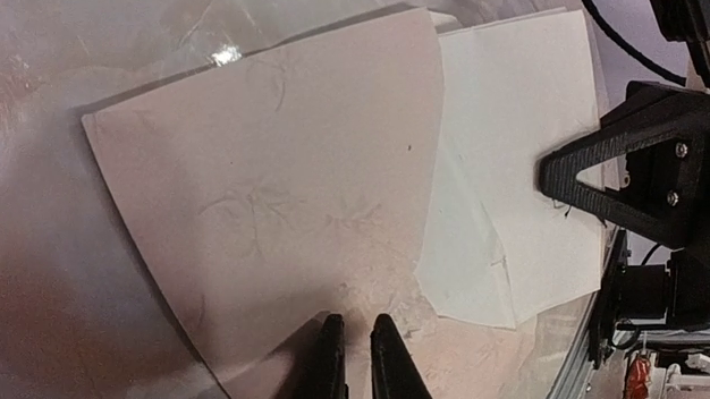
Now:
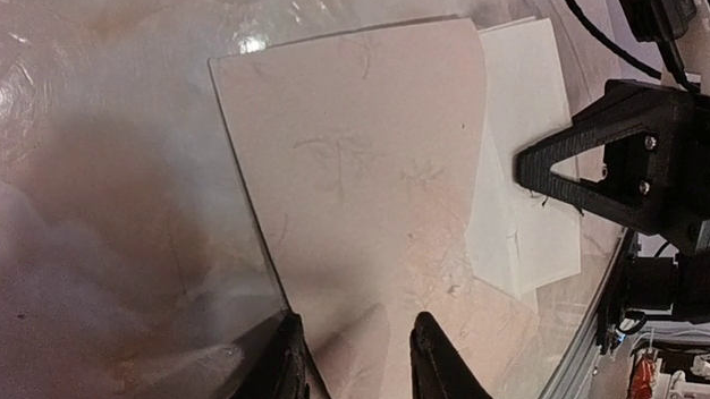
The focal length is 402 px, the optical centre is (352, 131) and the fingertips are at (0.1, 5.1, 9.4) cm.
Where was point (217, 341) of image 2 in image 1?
out of view
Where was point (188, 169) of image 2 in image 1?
[83, 274]
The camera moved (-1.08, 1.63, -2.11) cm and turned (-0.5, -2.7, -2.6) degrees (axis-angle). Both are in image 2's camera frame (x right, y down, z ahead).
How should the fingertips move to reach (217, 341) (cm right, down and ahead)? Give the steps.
Same point in image 1: out of view, so can't triangulate
Depth by eye: about 8.2 cm
Right of the camera: about -3.2 cm
Down from the camera: about 5.0 cm
Offset = (right, down, depth) - fingertips = (-3.2, 5.0, 8.2) - (0.1, 5.1, 9.4) = (-3.3, -0.1, -1.2) cm
Is that point where the fingertips would close? maybe
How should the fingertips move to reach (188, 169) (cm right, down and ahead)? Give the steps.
Same point in image 1: (83, 274)
Lens distortion: too large to triangulate
Depth by eye: about 8.2 cm
Right of the camera: about -3.6 cm
Down from the camera: about 0.8 cm
Offset = (right, down, depth) - fingertips = (-3.6, 0.8, 8.2) - (0.1, 5.1, 9.4) = (-3.7, -4.3, -1.2) cm
Is that point where the fingertips would close? no
